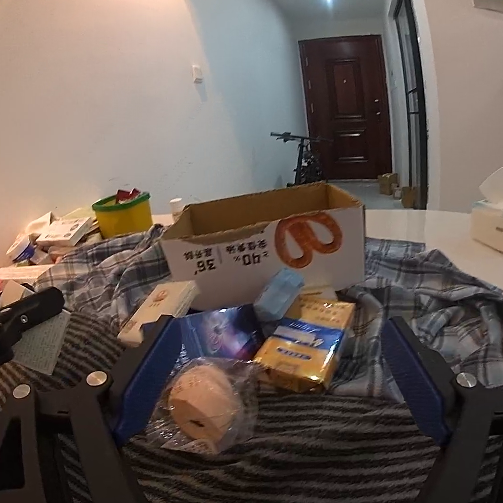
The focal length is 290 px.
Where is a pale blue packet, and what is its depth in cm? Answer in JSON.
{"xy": [280, 296], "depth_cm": 22.1}
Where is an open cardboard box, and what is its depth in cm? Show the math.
Position in the image: (266, 241)
Edge pixels: (166, 261), (364, 230)
Apparent size = sqrt((364 - 166)^2 + (261 - 230)^2) = 200 px
True size: about 20.7 cm
Depth = focal length * true size / apparent size = 290 * 20.7 / 200 = 30.0 cm
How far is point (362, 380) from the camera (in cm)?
18.5
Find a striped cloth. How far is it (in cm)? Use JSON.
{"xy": [328, 455], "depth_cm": 11.9}
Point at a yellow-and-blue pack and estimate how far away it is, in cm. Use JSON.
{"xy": [304, 351], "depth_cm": 19.5}
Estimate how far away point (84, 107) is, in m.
0.735
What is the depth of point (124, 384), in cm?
6.8
